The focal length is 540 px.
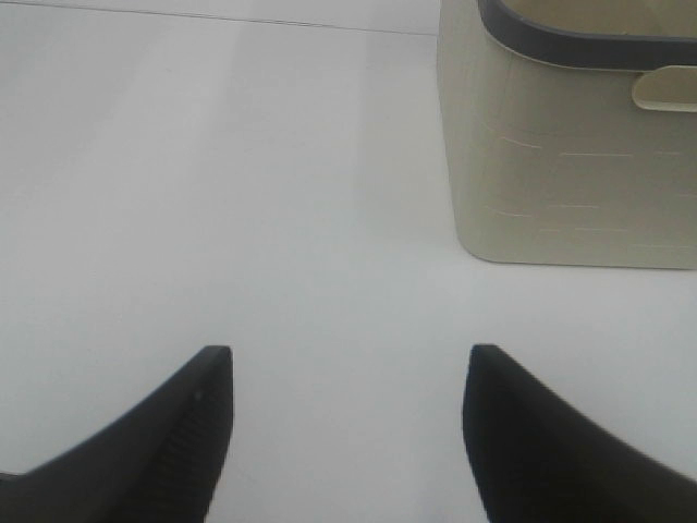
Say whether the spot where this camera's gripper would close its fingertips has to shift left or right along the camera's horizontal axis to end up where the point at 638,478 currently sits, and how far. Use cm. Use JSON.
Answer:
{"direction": "right", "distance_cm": 3.7}

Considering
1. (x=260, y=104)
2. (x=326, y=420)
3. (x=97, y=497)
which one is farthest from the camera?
(x=260, y=104)

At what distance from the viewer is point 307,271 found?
45.2 cm

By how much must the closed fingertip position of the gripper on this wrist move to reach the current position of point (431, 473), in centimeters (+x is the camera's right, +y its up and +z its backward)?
(5.3, -11.7, -23.1)

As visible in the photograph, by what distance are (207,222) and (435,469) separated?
10.91 inches

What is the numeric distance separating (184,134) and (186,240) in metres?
0.14

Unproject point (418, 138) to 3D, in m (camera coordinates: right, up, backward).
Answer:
(0.072, 0.106, -0.559)

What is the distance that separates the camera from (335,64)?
63.9 cm

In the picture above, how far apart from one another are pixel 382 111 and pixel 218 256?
246 mm

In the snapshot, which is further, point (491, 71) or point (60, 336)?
point (60, 336)

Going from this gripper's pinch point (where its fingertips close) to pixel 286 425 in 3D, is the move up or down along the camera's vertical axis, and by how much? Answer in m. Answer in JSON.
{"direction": "down", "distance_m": 0.093}

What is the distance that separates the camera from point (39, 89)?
597mm

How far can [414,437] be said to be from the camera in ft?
1.20

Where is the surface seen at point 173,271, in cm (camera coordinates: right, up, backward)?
(-14.4, -2.4, -45.1)

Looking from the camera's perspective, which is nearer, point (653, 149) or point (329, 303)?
point (653, 149)

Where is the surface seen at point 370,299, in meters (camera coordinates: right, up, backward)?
(0.018, -0.045, -0.436)

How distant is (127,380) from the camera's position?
0.39 meters

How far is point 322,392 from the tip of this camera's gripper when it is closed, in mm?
277

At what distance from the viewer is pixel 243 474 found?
35.2 cm

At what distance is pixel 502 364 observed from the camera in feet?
0.35

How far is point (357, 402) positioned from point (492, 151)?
19.7 cm

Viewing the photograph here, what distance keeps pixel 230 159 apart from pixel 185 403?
46.5cm

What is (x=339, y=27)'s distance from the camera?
689mm

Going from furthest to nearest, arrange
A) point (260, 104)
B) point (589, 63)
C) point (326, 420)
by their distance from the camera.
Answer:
1. point (260, 104)
2. point (326, 420)
3. point (589, 63)

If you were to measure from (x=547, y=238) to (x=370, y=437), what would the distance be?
204 mm

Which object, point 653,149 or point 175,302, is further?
point 175,302

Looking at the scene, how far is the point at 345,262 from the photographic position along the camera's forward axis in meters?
0.46
